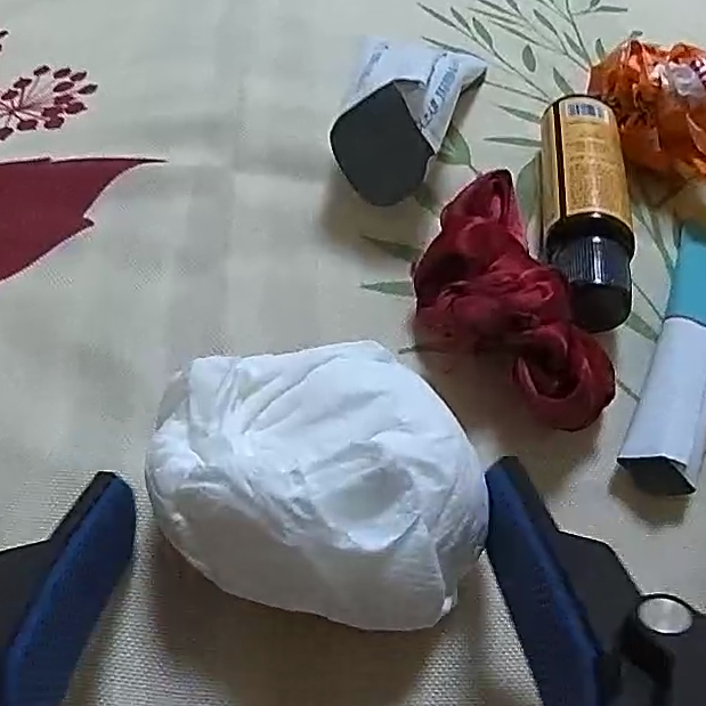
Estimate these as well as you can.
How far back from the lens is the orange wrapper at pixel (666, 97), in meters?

0.182 meters.

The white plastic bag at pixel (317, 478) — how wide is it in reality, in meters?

0.054 meters.

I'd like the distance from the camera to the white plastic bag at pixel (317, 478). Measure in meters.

0.094 meters.

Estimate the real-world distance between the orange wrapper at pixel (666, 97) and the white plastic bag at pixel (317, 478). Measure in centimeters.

16.2 centimeters.

